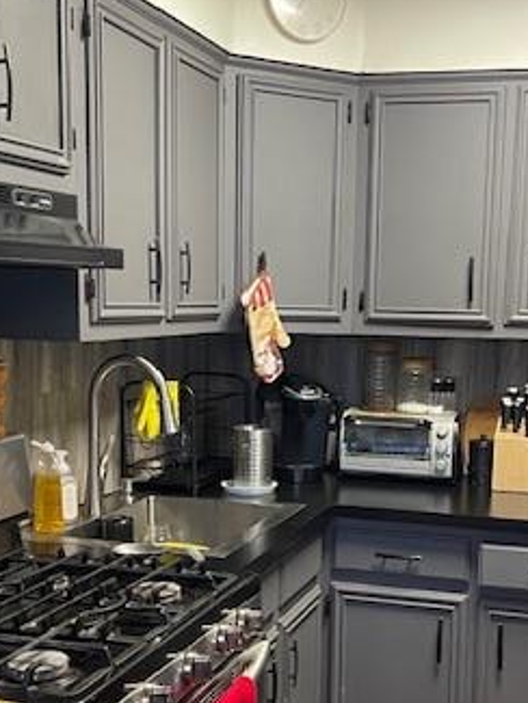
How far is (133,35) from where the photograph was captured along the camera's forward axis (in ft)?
7.88

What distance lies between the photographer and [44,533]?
7.64 ft

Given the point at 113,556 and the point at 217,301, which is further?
the point at 217,301

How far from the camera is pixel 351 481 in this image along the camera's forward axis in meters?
3.14

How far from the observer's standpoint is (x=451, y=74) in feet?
9.97

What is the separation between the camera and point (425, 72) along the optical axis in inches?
121

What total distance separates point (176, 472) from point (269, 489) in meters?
0.32

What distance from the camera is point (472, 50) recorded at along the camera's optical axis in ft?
9.94

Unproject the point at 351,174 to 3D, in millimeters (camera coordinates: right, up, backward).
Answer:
(280, 556, -3139)

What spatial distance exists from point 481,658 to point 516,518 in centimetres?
43

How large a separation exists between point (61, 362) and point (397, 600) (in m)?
1.16

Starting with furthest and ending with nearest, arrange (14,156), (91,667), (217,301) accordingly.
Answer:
(217,301) → (14,156) → (91,667)

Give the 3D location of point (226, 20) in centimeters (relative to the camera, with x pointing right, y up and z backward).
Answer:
(-10, 95, -293)

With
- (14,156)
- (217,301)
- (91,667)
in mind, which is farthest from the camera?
(217,301)

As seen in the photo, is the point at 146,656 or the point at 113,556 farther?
the point at 113,556

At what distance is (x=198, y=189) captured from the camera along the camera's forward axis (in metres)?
2.79

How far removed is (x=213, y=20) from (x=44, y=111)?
3.13ft

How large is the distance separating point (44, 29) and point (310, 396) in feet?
4.72

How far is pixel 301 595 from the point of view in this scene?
263 cm

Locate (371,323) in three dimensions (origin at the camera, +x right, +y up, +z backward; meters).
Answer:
(0.34, 0.09, -3.14)

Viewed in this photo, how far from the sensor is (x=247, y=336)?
9.70 feet

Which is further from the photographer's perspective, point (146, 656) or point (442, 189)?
point (442, 189)

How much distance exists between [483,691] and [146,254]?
1541 millimetres
